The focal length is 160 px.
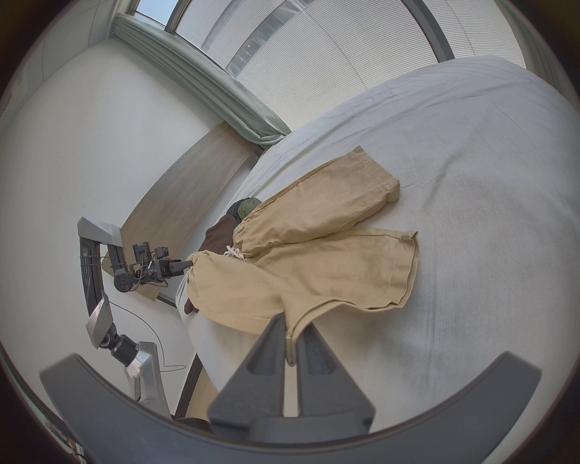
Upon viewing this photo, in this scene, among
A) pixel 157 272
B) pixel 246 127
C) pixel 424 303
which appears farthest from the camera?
pixel 246 127

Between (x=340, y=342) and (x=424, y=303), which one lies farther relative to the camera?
(x=340, y=342)

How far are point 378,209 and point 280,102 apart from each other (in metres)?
1.34

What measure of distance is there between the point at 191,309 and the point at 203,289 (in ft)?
1.08

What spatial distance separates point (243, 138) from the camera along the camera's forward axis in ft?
4.11

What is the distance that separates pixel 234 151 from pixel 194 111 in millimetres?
540

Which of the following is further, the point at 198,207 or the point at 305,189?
the point at 198,207

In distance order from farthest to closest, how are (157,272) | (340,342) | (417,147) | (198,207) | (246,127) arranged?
(246,127)
(198,207)
(157,272)
(417,147)
(340,342)

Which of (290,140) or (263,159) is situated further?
(263,159)

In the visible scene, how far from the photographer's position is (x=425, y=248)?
0.15 meters

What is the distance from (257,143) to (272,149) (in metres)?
0.18

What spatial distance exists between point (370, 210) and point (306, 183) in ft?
0.81

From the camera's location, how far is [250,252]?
36.6 centimetres

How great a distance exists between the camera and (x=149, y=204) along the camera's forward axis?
0.76 meters

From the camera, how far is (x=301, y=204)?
1.248 ft

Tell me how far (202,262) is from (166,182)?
2.832 ft

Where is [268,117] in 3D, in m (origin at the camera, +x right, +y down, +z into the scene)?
(-0.169, -0.941, 1.109)

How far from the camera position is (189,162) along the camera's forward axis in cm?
95.1

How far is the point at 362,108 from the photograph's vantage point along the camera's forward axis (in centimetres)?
53.5

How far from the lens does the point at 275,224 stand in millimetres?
349

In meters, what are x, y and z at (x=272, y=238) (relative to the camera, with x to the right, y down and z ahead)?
(-0.037, 0.013, 0.340)

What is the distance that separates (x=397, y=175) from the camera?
0.776 feet

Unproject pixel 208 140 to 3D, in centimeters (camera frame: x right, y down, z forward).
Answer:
(-64.4, -72.7, 105.2)
